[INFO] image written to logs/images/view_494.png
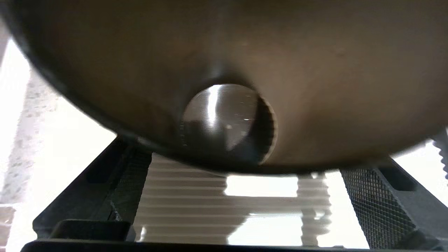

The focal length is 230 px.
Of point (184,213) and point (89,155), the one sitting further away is point (89,155).
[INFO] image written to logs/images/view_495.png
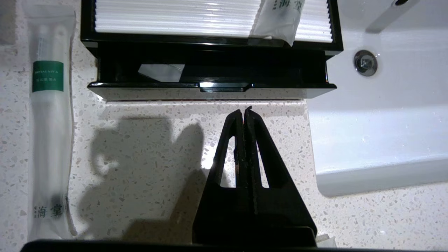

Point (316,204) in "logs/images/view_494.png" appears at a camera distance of 12.9 centimetres.
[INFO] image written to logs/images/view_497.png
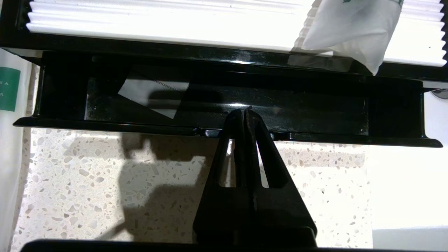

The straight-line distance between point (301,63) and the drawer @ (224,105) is 6.5 centimetres.
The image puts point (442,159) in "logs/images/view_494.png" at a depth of 14.2 centimetres.
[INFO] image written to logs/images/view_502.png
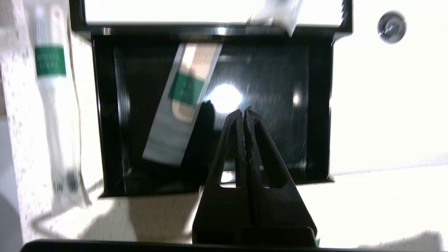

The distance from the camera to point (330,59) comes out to 20.5 centimetres.
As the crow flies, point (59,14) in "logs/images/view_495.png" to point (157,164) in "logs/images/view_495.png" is 17.5 centimetres.
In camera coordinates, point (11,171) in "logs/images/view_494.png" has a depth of 16.0 centimetres.
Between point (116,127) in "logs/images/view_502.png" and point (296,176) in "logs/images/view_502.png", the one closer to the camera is point (116,127) in "logs/images/view_502.png".
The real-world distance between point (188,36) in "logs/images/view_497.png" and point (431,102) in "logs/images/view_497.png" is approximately 41.2 centimetres.
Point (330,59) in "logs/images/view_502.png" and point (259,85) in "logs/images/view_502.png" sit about 7.1 centimetres from each other.
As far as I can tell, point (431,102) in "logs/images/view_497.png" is 34.2 centimetres from the camera.
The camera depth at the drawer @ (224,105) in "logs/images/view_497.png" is 15.6 centimetres.
